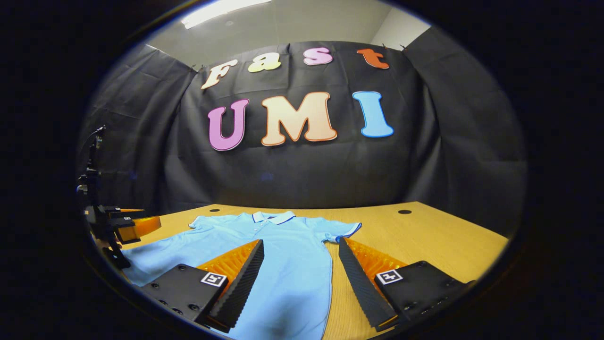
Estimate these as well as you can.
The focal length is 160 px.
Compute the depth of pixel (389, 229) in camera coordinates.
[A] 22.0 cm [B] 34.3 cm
[B]
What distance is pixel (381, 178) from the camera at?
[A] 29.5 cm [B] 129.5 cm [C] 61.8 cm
[C]
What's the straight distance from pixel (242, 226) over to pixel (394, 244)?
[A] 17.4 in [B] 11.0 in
[A]
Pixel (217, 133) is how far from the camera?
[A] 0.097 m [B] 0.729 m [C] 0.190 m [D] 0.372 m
[B]
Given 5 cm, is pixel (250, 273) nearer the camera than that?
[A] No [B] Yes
[A]
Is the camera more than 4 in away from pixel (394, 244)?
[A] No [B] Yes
[B]
